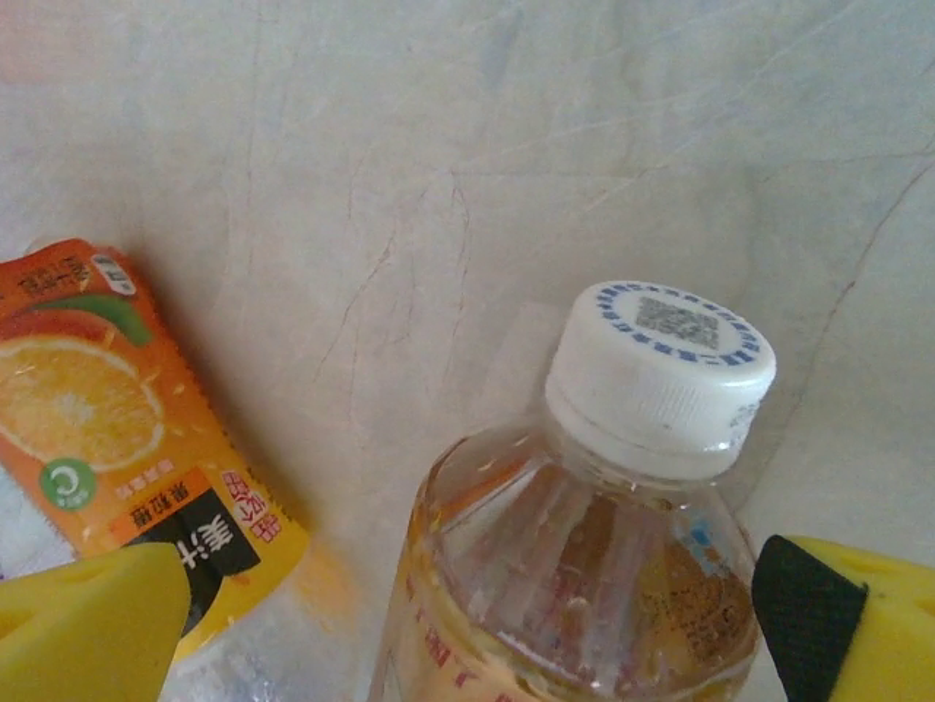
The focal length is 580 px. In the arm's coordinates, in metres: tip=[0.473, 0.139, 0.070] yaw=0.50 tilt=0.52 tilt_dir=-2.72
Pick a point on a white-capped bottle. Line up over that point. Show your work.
White-capped bottle: at (585, 585)
Going straight down, the gripper lands at: (469, 569)
Offset right in the image ≈ 0.018 m
Offset up in the image ≈ 0.004 m
Image right, in the arm's axes = (cos(yaw), sin(yaw)) = (cos(0.50), sin(0.50)) = (0.878, 0.479)
Image up, in the arm's axes = (-sin(yaw), cos(yaw)) = (-0.479, 0.878)
Move = offset right · image right + offset up · image up = 0.018 · (0.878, 0.479) + 0.004 · (-0.479, 0.878) = (0.014, 0.012) m
Goal = tip + move = (0.473, 0.139) + (0.014, 0.012) = (0.487, 0.151) m
Distance to move = √(0.014² + 0.012²) = 0.018 m
Lined up to begin with (within 0.02 m)? 0.018 < 0.02, so yes
